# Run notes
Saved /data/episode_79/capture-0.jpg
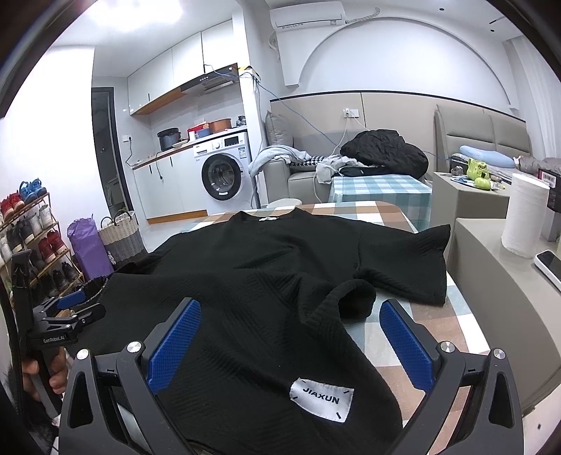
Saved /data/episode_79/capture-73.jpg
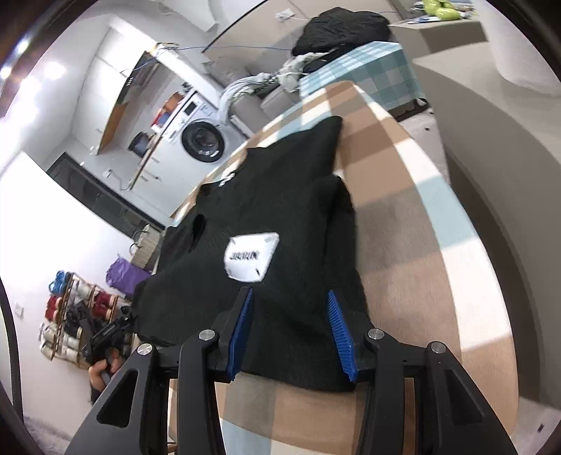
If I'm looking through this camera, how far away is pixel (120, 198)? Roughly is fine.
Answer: about 2.4 m
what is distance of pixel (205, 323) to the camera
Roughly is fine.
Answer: about 0.2 m
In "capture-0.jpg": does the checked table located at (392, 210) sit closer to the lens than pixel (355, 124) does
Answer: yes
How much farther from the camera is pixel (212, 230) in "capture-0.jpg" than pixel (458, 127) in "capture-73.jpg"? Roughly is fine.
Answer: 0.4 m
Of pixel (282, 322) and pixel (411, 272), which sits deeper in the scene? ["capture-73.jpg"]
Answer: pixel (282, 322)
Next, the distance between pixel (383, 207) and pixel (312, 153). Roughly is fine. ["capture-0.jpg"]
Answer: about 2.1 m
